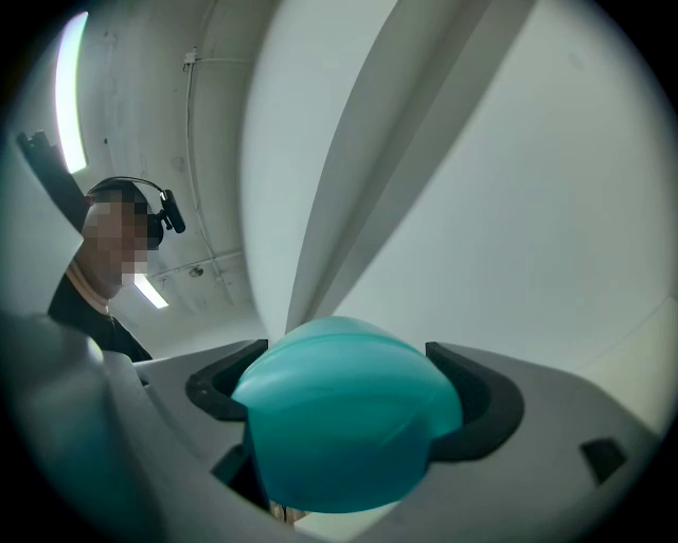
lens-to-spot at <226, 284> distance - 2.45 metres.
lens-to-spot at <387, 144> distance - 0.33 metres.
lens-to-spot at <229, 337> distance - 2.59 metres.
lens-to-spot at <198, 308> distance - 2.58 metres.
